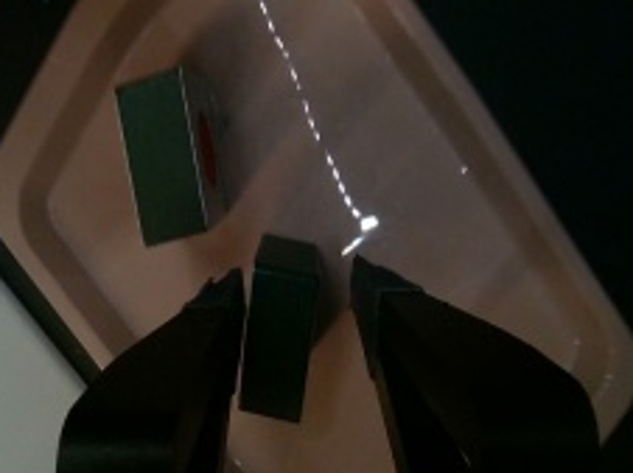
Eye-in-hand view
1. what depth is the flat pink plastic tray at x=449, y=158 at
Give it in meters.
0.162 m
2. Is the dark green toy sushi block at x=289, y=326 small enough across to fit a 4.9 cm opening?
yes
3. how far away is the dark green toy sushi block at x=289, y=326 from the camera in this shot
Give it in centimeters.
13.0 cm
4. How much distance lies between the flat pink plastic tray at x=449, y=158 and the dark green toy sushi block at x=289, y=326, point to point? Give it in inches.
3.1 in
